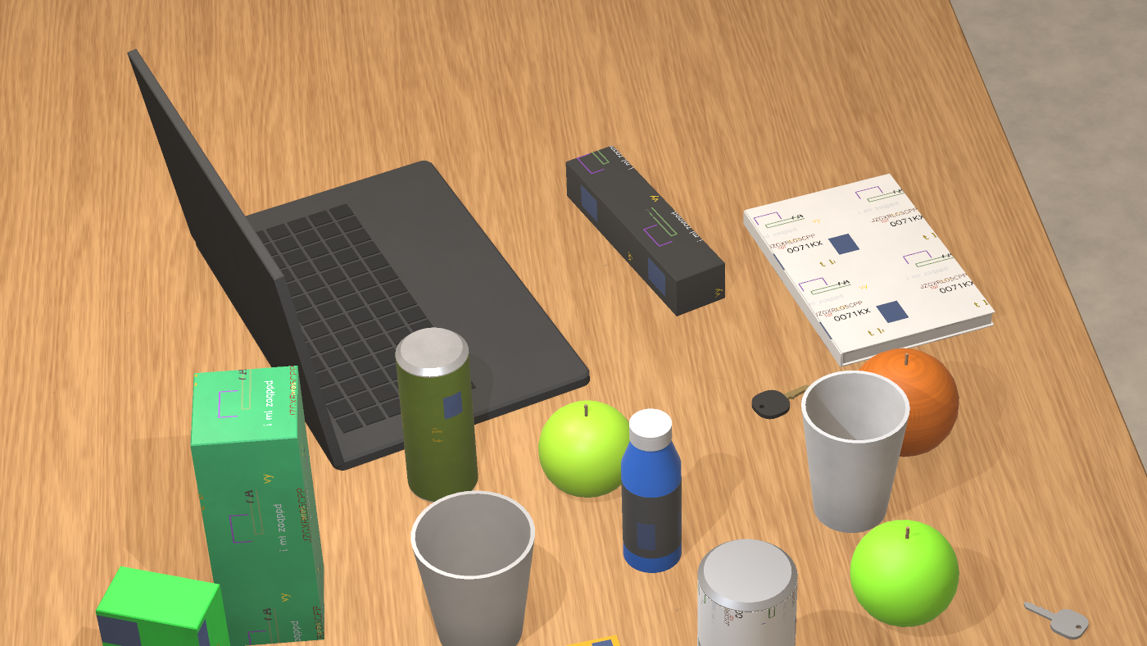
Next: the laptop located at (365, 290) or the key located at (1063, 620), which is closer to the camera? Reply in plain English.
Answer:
It's the key.
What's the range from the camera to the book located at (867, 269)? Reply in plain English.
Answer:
About 2.13 m.
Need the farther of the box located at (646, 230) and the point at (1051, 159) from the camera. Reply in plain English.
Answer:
It would be the point at (1051, 159).
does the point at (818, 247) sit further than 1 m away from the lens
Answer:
yes
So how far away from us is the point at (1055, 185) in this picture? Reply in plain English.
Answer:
The depth is 3.68 m.
